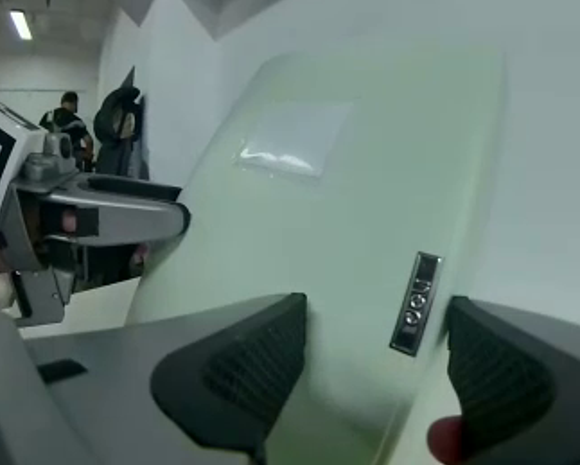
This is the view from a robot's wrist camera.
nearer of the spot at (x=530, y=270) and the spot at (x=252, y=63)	the spot at (x=530, y=270)
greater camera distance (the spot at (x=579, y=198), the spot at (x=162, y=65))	the spot at (x=162, y=65)
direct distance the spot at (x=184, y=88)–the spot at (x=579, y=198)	948 mm
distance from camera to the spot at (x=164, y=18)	659 mm
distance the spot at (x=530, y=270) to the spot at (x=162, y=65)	970 mm
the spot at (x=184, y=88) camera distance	760 mm
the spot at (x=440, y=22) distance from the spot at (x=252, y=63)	482 mm
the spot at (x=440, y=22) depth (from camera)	249 mm
